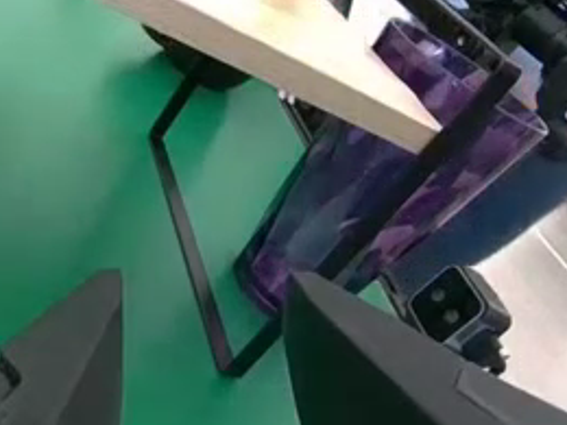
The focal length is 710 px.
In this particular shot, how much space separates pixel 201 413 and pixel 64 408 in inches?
10.29

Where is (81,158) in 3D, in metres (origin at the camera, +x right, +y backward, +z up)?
(-0.116, -0.391, 0.031)

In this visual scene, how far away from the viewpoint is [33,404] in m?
0.062

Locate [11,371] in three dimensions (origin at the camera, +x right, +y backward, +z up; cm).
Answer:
(-2.7, -6.8, -1.6)

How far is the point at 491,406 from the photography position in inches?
2.79

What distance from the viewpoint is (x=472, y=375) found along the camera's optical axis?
3.05 inches

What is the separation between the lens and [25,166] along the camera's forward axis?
35.6 centimetres

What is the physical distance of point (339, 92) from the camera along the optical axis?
0.281 m

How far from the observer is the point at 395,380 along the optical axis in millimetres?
75

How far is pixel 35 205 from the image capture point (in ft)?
1.115

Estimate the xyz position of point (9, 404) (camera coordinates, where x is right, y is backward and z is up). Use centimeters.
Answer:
(-2.5, -6.1, -1.8)

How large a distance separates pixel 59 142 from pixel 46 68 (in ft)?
0.249

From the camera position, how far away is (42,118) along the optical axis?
396 mm

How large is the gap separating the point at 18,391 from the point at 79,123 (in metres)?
0.372

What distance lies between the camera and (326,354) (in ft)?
0.297
